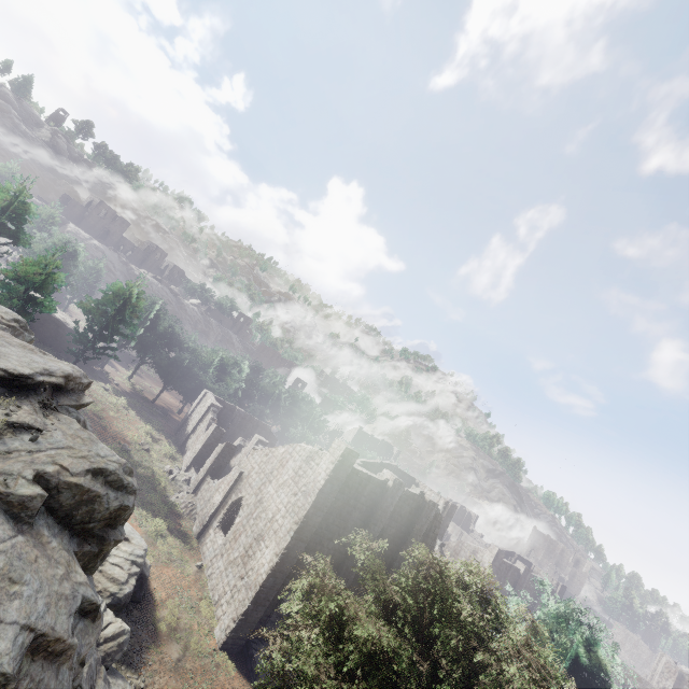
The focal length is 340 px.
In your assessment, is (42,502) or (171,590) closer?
(42,502)

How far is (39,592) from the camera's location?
496cm

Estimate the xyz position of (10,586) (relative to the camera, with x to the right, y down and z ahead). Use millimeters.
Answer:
(-4473, 3234, 4609)

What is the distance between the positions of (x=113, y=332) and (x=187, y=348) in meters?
22.1

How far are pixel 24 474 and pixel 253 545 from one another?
19.1 meters

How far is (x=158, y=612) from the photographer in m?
18.2

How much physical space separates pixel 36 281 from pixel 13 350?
63.7 feet

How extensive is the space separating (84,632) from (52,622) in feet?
4.50

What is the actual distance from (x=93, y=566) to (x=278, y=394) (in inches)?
2797

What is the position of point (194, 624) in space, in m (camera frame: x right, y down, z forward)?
(-8.34, 15.57, 19.12)

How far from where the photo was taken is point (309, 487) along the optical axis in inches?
826

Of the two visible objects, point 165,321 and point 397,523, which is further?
point 165,321

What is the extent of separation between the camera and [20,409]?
7.69 metres

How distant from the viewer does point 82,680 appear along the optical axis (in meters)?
6.37

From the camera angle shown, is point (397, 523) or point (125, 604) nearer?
point (125, 604)

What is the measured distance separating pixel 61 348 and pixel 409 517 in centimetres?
4069

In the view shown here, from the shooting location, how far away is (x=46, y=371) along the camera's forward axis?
30.1 feet

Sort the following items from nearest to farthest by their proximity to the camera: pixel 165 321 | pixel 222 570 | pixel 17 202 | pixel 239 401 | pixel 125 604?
pixel 125 604 → pixel 222 570 → pixel 17 202 → pixel 165 321 → pixel 239 401

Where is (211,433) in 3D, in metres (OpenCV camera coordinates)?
(-13.83, 9.24, 35.84)

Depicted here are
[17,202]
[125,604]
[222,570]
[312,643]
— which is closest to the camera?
[312,643]

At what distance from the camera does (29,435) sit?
7.29m

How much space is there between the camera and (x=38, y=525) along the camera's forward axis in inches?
242

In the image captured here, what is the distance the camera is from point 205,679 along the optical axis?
1650cm
